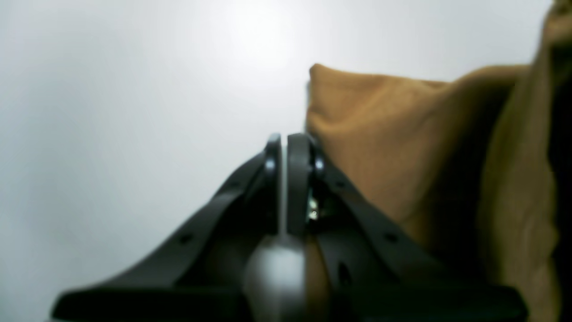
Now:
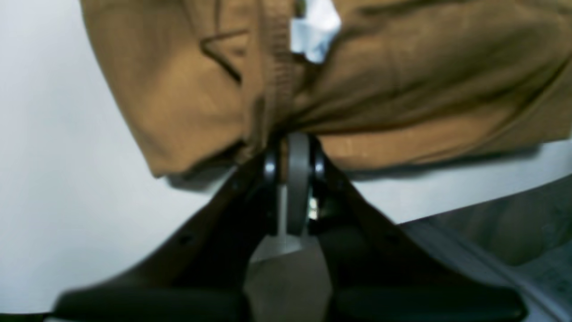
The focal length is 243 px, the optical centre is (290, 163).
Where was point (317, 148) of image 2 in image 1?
on the gripper
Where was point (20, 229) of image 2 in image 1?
out of view
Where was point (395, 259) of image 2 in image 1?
on the gripper
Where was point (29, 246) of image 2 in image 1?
out of view
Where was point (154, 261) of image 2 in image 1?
on the gripper
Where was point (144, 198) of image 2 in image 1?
out of view
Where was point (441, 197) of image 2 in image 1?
out of view
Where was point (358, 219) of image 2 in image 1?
on the gripper
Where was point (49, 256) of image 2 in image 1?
out of view
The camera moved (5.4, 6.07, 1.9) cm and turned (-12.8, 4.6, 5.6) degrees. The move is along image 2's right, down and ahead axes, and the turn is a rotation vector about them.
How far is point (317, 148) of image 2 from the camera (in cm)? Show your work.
Same point in image 1: it moves with the camera, so can't triangulate
Depth by eye ≈ 10.4 cm
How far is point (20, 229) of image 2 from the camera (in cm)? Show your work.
Same point in image 1: out of view, so can't triangulate
Depth by eye ≈ 12.1 cm
